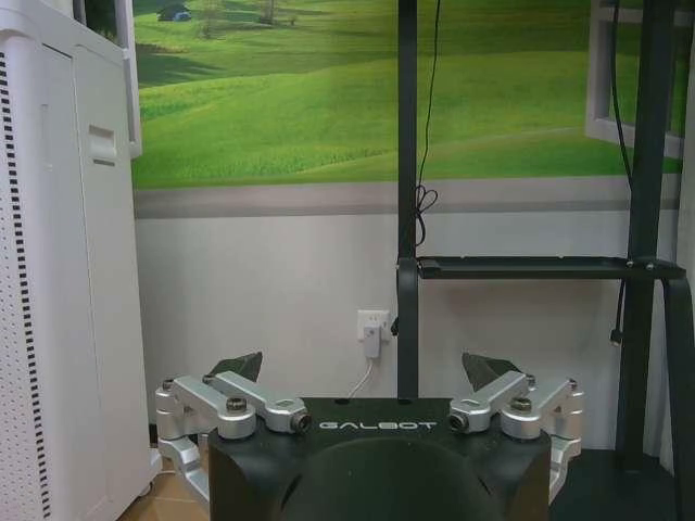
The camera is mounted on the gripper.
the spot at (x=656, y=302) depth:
100.6 cm
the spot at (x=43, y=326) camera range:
71.9 cm
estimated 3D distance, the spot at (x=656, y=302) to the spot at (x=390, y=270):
64.0 cm
